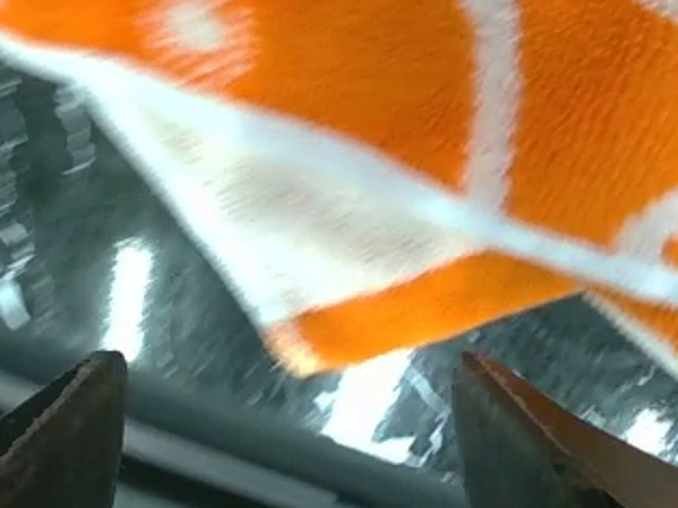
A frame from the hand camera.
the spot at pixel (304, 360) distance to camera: 17.0 centimetres
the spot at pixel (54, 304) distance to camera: 18.2 centimetres
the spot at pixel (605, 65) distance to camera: 10.9 centimetres
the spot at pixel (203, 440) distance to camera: 20.4 centimetres
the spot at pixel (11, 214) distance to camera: 17.0 centimetres
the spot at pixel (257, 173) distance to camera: 15.0 centimetres
